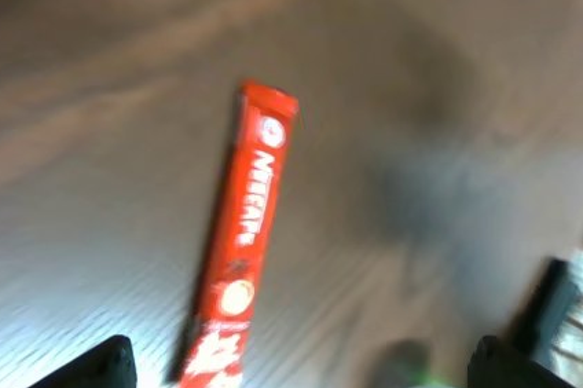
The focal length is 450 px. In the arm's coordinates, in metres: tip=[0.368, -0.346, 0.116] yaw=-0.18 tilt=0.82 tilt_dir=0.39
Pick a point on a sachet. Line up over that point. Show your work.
Sachet: at (237, 241)
Where the gripper would land: (98, 269)
Error right in the image ≈ 0.059 m
Error up in the image ≈ 0.009 m
Image right, in the arm's axes = (cos(yaw), sin(yaw)) = (cos(-0.18), sin(-0.18)) = (0.984, -0.179)
Image up, in the arm's axes = (-sin(yaw), cos(yaw)) = (0.179, 0.984)
Move = error right × image right + error up × image up = 0.059 × (0.984, -0.179) + 0.009 × (0.179, 0.984) = (0.060, -0.002) m
Target = tip + move = (0.368, -0.346) + (0.060, -0.002) = (0.428, -0.348) m
Length of the move = √(0.060² + (-0.002)²) = 0.060 m
Lined up before the move (within 0.02 m)? 0.060 ≥ 0.02, so no
